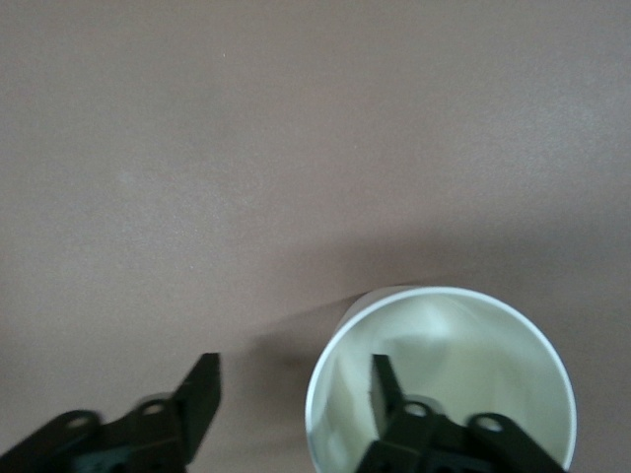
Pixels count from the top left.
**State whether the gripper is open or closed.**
open

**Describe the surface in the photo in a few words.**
a plain greyish-brown surface

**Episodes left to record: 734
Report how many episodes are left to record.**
734 episodes

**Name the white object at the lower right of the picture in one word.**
cup

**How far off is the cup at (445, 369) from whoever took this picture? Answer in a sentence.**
Relative to the camera, the cup at (445, 369) sits at a depth of 189 millimeters.

